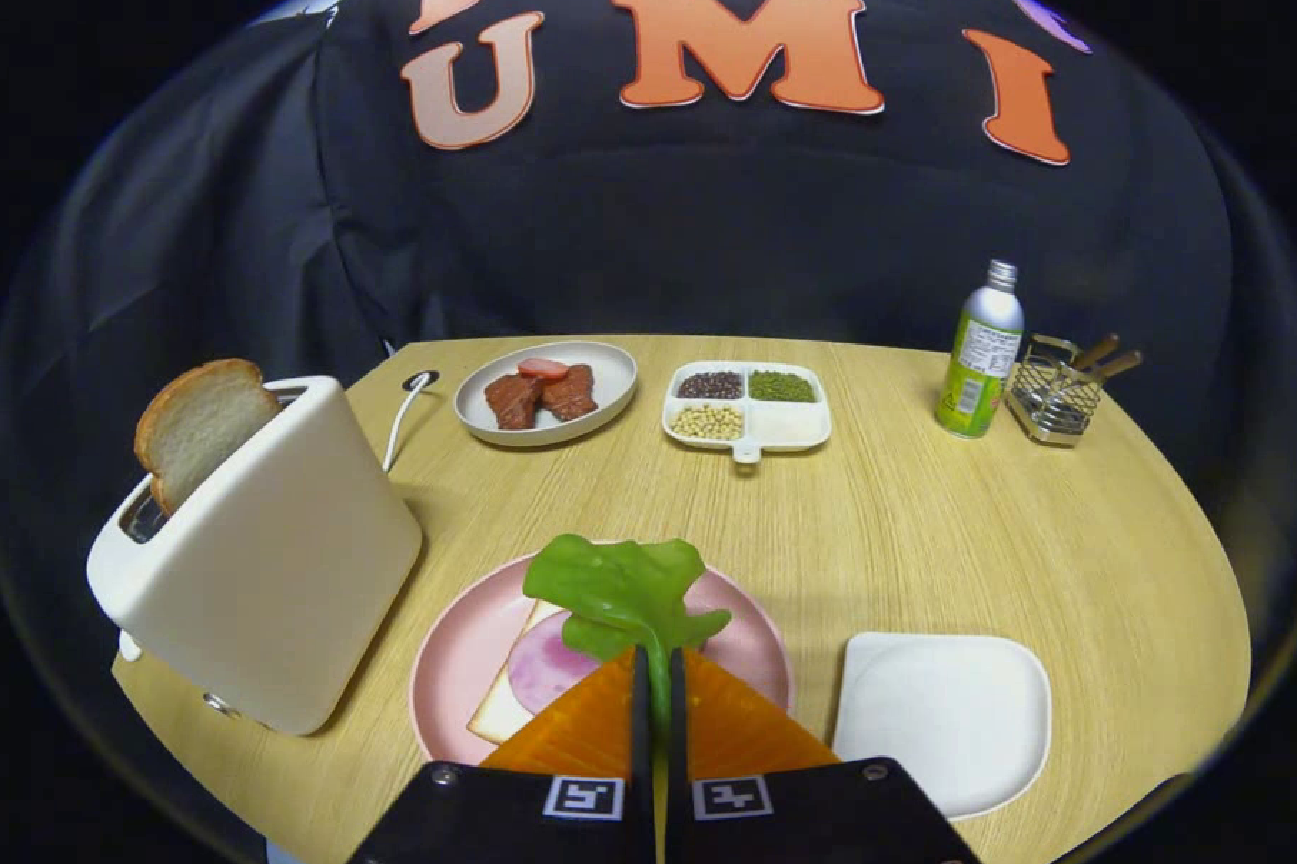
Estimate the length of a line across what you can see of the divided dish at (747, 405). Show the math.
True span: about 16.0 cm
Edge pixels: (662, 412), (831, 412)
Span in the image = 831 - 662 = 169 px
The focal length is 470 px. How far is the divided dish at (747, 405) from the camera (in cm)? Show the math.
Distance from the camera = focal length * true span / span in the image = 470 * 16.0 / 169 = 44.5 cm
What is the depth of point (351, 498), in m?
0.237
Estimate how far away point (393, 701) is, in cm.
21.1
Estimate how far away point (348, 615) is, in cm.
22.2
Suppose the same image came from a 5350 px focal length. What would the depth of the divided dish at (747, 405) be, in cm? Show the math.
Distance from the camera = focal length * true span / span in the image = 5350 * 16.0 / 169 = 506.5 cm
